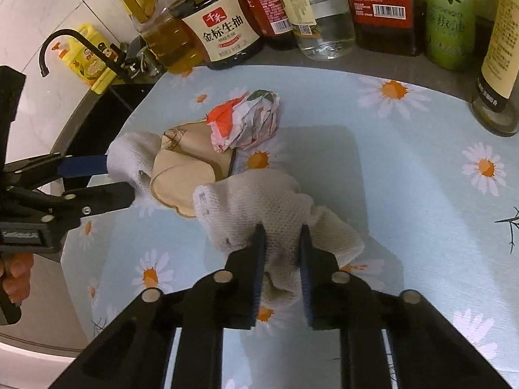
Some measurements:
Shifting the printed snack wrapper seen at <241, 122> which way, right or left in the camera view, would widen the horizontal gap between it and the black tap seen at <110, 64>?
Right
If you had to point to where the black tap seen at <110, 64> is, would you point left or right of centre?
Left
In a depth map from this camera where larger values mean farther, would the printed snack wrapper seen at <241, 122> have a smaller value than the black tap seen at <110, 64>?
Yes
